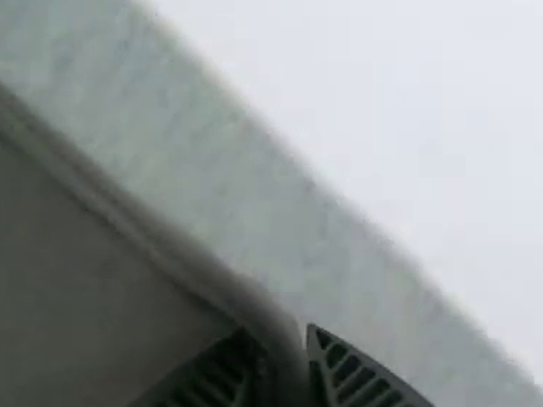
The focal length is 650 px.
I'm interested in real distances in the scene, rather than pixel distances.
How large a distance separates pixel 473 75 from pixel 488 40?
18mm

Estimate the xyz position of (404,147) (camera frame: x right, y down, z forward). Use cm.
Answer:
(7.0, -3.0, 34.0)

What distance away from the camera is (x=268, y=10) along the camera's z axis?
12.93 inches

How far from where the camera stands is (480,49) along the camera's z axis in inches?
12.06

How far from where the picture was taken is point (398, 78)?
1.065ft

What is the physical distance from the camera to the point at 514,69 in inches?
12.05

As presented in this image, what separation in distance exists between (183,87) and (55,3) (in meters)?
0.064

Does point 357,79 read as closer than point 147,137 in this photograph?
No

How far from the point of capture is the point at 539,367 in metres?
0.376

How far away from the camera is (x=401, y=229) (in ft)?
1.175

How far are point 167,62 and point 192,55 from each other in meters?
0.016

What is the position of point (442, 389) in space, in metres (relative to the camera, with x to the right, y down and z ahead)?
(0.090, 0.098, 0.332)

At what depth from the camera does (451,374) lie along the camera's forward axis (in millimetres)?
340

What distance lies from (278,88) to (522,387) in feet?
0.731

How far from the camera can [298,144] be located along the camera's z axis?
0.347 meters

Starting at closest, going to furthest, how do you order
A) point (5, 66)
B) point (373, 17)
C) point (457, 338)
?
point (5, 66), point (373, 17), point (457, 338)

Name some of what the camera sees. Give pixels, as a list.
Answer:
- shirt (10,338)

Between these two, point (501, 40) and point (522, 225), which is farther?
point (522, 225)
